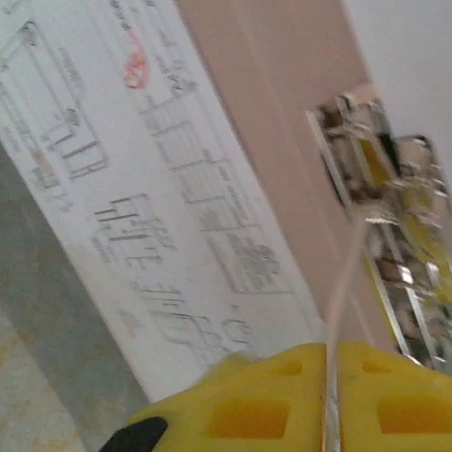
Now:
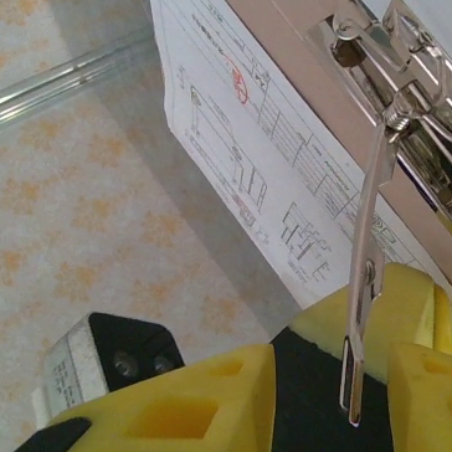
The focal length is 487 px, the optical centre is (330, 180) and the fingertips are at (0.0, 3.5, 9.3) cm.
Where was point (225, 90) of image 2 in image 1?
[104, 60]
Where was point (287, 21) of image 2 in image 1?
[259, 64]
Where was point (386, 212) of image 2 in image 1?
[282, 251]
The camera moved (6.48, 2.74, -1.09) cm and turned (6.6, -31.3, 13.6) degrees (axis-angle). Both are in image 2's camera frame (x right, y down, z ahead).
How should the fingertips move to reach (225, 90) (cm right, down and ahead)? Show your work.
Same point in image 1: (104, 60)
Lens distortion: small
With the camera's turn undone = (104, 60) rotated by (-6.6, 31.3, -13.6) degrees = (371, 147)
Disparity in x = 371 - 225 = 146 px
Pixels from centre = 371 - 330 = 41 px
Depth = (focal length * move right - pixels from centre * move ahead) / disparity = (487 * 6.48 - 41 * (-1.09)) / 146 = (3155.76 - (-44.69)) / 146 = 3200.45 / 146 = 21.9 cm
Right of the camera = (x - centre x) * depth / focal length = (225 - 330) * 21.9 / 487 = -4.7 cm
Down from the camera = (y - centre y) * depth / focal length = (90 - 180) * 21.9 / 487 = -4.0 cm
From the fingertips = (right, down, depth) - fingertips = (-4.7, -4.0, 21.9) - (0.0, 3.5, 9.3) = (-4.7, -7.5, 12.6) cm
Between the fingers? no
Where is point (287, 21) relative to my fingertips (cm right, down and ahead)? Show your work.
Same point in image 1: (259, 64)
Lens distortion: small
With the camera's turn undone = (259, 64) rotated by (-6.6, 31.3, -13.6) degrees = (512, 105)
Disparity in x = 512 - 287 = 225 px
Pixels from centre = 512 - 330 = 182 px
Depth = (focal length * move right - pixels from centre * move ahead) / disparity = (487 * 6.48 - 182 * (-1.09)) / 225 = (3155.76 - (-198.38)) / 225 = 3354.14 / 225 = 14.9 cm
Right of the camera = (x - centre x) * depth / focal length = (287 - 330) * 14.9 / 487 = -1.3 cm
Down from the camera = (y - centre y) * depth / focal length = (21 - 180) * 14.9 / 487 = -4.9 cm
From the fingertips = (right, down, depth) - fingertips = (-1.3, -4.9, 14.9) - (0.0, 3.5, 9.3) = (-1.3, -8.4, 5.6) cm
Between the fingers? no
